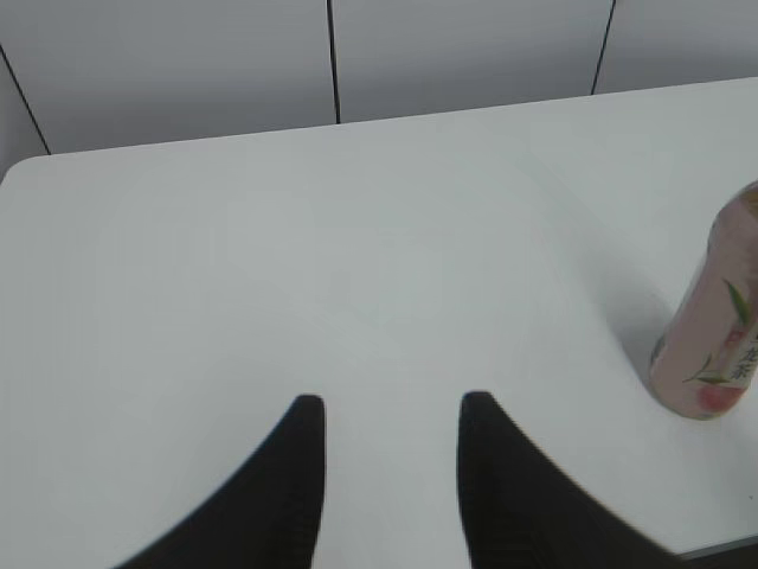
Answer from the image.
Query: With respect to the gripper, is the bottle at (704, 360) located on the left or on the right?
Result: right
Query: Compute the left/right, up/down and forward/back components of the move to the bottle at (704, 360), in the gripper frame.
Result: right 8.2 inches, then down 4.8 inches, then forward 9.5 inches
